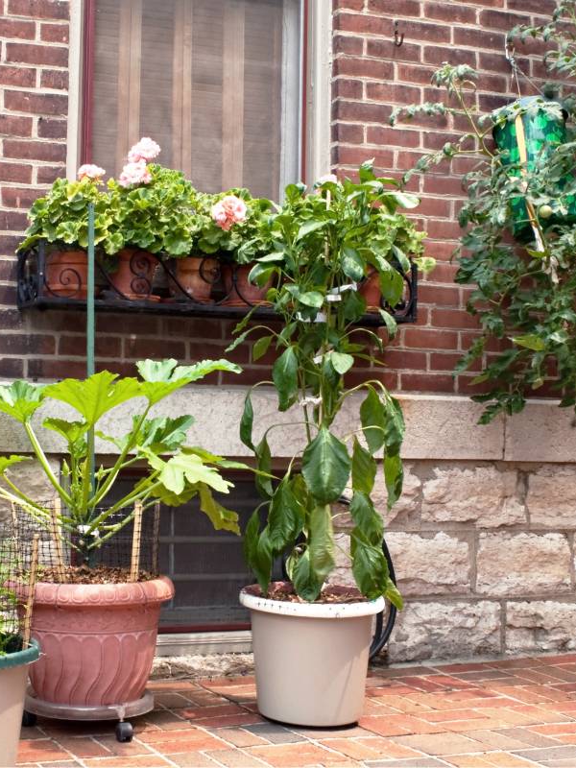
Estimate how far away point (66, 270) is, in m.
3.844
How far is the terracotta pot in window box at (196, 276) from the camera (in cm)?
396.9
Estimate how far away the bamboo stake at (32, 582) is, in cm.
310.2
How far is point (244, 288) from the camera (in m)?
4.023
